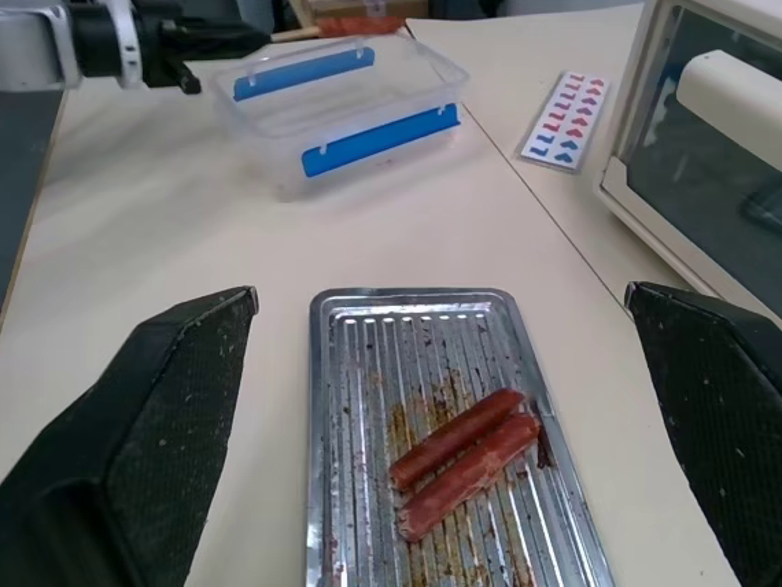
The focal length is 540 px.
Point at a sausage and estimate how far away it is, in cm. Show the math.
Pixel: (472, 423)
Edges: (391, 482), (516, 391)
Span in pixels = sqrt((516 - 391)^2 + (482 - 391)^2) = 155 px
Actual span: about 8.4 cm
Depth = focal length * actual span / span in pixels = 540 * 8.4 / 155 = 29.3 cm
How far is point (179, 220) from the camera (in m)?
0.425
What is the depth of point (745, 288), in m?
0.334
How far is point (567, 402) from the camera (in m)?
0.333
